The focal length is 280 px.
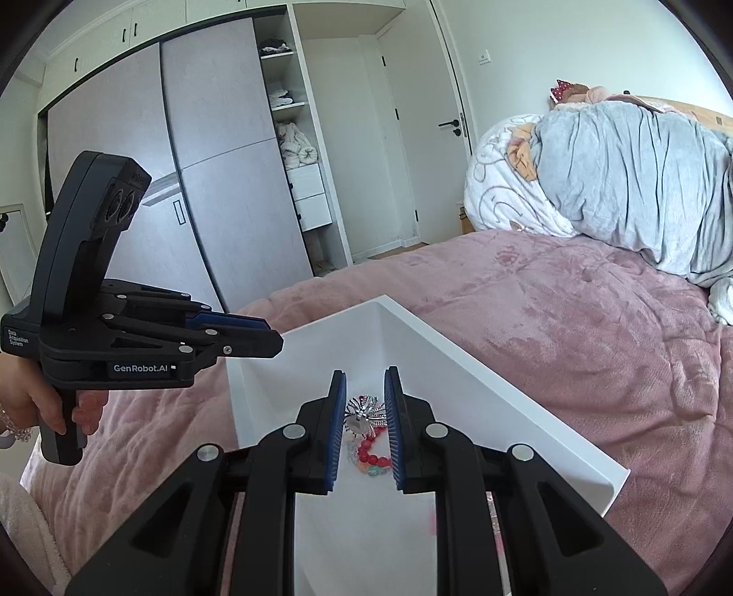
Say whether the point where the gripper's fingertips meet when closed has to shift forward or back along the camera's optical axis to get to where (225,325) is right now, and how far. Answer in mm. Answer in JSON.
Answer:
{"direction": "forward", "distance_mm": 41}

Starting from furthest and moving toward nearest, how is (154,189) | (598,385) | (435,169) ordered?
(435,169) → (154,189) → (598,385)

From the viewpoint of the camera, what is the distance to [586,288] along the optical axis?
404 millimetres

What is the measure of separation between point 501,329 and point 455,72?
177.8 cm

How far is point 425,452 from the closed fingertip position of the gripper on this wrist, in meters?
0.058

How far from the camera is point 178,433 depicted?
28.2 centimetres

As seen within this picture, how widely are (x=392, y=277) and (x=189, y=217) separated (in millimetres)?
1351

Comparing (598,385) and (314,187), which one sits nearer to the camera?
(598,385)

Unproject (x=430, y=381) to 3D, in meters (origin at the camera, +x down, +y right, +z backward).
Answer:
(0.071, 0.059, -0.250)

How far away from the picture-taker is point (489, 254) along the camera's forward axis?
57.4cm

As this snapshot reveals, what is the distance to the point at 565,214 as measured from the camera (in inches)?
22.31

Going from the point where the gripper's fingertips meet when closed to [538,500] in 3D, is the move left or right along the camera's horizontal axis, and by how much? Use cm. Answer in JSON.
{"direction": "right", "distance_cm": 4.0}

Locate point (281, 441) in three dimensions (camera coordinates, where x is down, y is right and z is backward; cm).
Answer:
(4.0, -2.5, -7.3)

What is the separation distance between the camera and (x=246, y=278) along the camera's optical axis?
1.552m

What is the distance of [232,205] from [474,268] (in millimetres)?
1375

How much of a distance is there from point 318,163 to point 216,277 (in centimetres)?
90.5

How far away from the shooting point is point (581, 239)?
0.589m

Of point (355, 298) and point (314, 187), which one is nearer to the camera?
point (355, 298)

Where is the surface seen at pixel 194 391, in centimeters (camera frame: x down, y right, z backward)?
(12.8, -25.3, -34.5)

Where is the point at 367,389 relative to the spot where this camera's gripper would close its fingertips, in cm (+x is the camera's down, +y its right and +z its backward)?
(6.3, 0.0, -19.4)

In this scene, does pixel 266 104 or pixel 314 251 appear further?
pixel 314 251

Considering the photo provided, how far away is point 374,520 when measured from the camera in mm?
186

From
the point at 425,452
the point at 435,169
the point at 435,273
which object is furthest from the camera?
the point at 435,169

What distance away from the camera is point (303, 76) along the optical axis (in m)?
1.220

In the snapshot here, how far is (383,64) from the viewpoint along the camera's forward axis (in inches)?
69.64

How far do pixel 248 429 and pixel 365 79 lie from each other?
262.4cm

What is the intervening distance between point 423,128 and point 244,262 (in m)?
1.602
